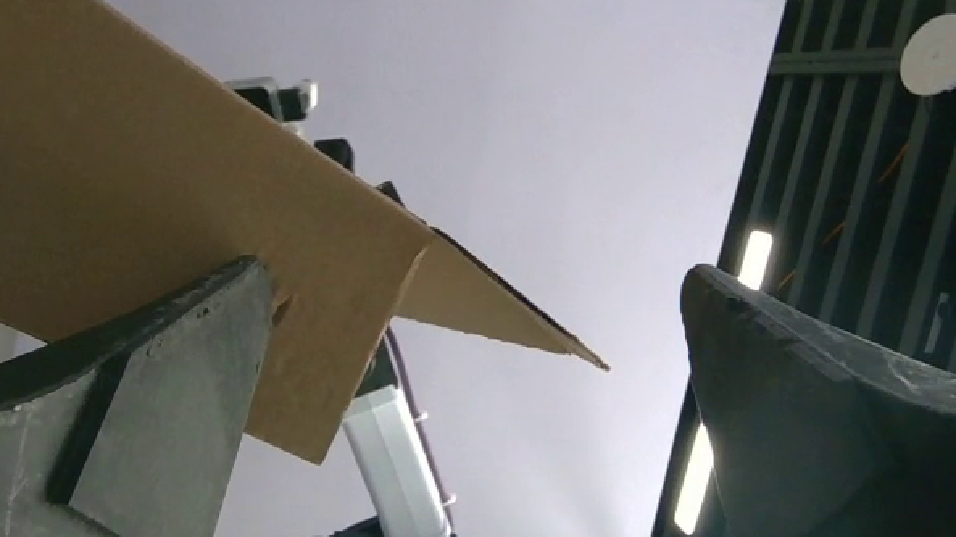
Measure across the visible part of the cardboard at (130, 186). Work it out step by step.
True size ≈ 6.0 cm
Edge pixels: (30, 333), (206, 76)
Size in pixels = √((206 - 30)² + (333 - 76)²) = 311 px
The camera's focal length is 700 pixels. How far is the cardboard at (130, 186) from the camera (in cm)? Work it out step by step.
Depth = focal length · true size / size in pixels = 700 · 6.0 / 311 = 13.5 cm
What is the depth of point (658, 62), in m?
0.967
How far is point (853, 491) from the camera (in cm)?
7.9
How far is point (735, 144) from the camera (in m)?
1.022
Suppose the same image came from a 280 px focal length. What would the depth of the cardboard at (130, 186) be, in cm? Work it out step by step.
Depth = focal length · true size / size in pixels = 280 · 6.0 / 311 = 5.4 cm
